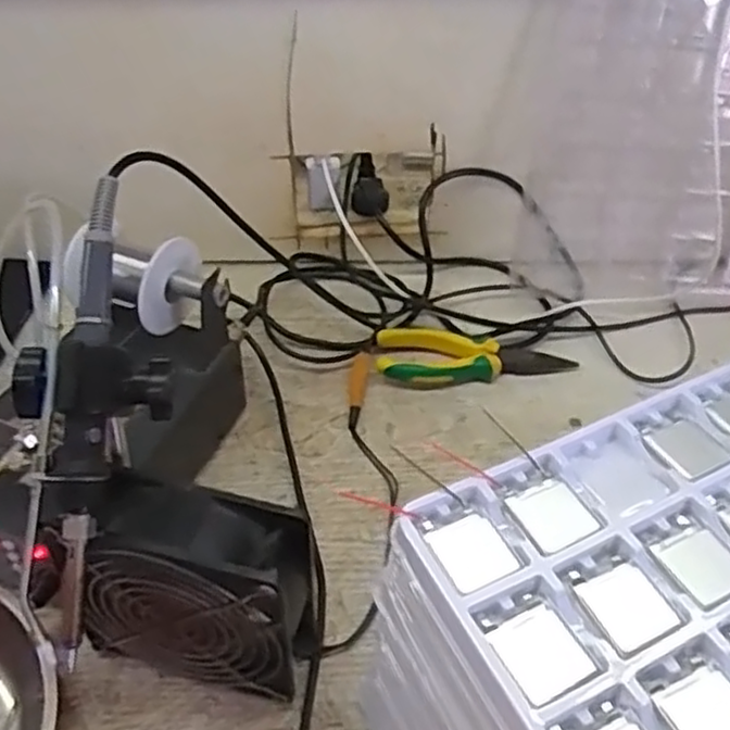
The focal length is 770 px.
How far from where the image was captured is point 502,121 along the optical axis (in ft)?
1.94

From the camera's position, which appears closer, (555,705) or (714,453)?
(555,705)

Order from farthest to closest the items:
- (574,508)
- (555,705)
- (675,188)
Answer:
(675,188)
(574,508)
(555,705)

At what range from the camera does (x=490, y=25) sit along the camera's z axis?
0.55 m

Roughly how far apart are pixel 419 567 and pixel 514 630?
42 millimetres

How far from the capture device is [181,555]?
0.34 m

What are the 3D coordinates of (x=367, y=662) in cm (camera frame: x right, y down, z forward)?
(0.2, 16.4, 43.5)

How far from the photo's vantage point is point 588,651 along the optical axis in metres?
0.28

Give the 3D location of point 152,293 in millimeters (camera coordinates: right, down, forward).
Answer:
(-133, -46, 481)

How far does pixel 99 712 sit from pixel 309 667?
112 mm

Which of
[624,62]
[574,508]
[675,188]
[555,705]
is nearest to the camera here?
[555,705]

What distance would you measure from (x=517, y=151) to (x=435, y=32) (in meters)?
0.12

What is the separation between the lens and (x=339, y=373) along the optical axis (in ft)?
1.95

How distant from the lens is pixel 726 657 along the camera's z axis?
0.28 m

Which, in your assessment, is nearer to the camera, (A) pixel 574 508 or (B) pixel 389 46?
(A) pixel 574 508

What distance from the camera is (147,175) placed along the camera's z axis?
56.3 centimetres

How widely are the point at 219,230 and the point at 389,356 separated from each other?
0.18 metres

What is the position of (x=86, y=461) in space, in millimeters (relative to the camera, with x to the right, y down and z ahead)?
(-118, 40, 328)

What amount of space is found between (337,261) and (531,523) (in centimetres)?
41.4

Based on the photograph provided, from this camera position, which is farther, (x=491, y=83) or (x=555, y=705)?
(x=491, y=83)

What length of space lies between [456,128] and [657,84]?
0.15m

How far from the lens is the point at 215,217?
62.6 cm

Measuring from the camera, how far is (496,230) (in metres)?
0.67
